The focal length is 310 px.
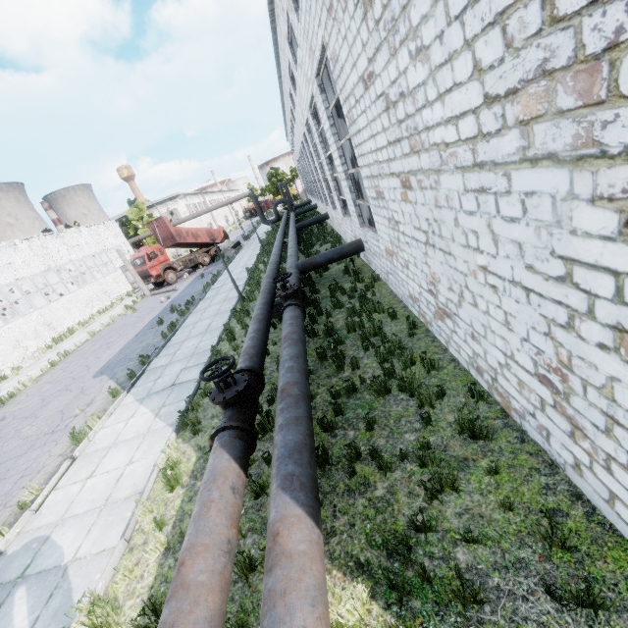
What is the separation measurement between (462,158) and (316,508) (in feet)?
13.8

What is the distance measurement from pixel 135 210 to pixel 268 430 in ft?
151

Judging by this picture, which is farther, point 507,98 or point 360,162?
point 360,162

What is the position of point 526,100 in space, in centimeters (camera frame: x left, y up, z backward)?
(-163, 164, -241)

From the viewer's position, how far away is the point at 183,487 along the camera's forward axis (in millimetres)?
5918

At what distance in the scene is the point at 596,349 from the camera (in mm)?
2623

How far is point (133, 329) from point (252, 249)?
49.2 ft

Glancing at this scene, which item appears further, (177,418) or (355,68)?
(177,418)

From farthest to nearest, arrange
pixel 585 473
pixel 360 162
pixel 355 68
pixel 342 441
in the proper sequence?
1. pixel 360 162
2. pixel 355 68
3. pixel 342 441
4. pixel 585 473

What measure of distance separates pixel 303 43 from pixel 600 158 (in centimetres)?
1142

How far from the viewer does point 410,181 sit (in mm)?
5336

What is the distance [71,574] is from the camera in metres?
5.09

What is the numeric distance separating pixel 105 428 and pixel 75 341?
16820mm

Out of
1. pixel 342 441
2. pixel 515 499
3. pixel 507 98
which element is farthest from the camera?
pixel 342 441

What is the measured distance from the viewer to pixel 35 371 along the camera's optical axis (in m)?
18.4

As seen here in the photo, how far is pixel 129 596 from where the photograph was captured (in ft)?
14.5

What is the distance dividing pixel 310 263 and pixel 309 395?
8.59 metres

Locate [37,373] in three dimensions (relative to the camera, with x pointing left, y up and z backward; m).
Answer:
(15.16, -3.26, -17.23)

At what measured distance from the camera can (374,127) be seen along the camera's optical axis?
20.3ft

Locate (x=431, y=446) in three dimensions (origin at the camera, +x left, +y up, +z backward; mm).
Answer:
(-1793, -2033, -4801)

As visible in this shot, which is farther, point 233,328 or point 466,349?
point 233,328

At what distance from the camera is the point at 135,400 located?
32.8ft

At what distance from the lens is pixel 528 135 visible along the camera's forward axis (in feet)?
8.23
